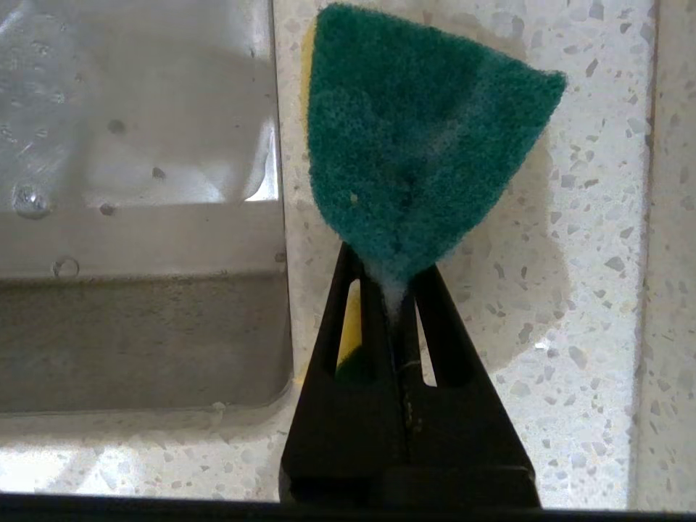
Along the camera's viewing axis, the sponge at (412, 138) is 10 centimetres out.
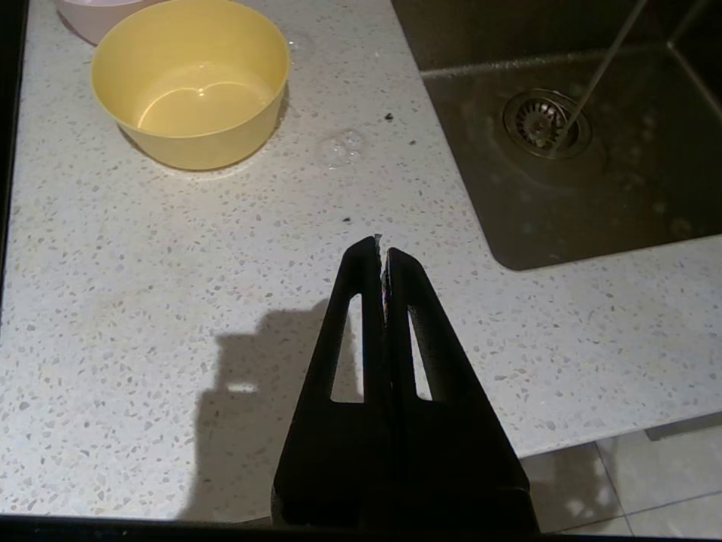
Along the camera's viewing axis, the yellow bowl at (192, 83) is 36 centimetres out.
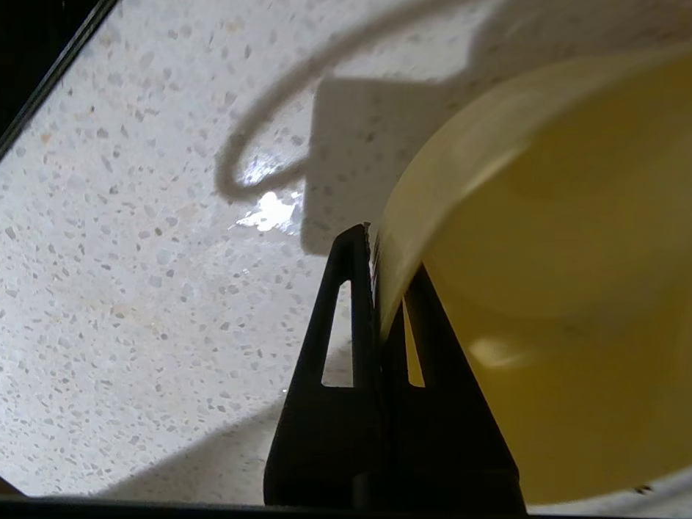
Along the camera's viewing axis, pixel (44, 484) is 23 centimetres out.
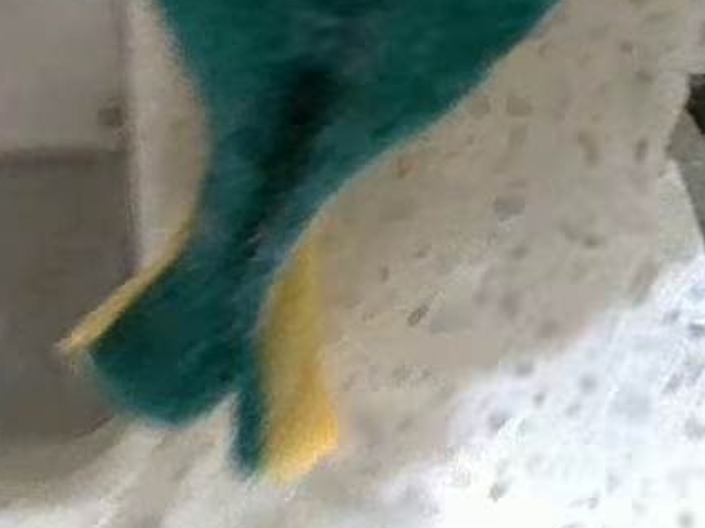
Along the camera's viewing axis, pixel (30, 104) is 33 centimetres out.
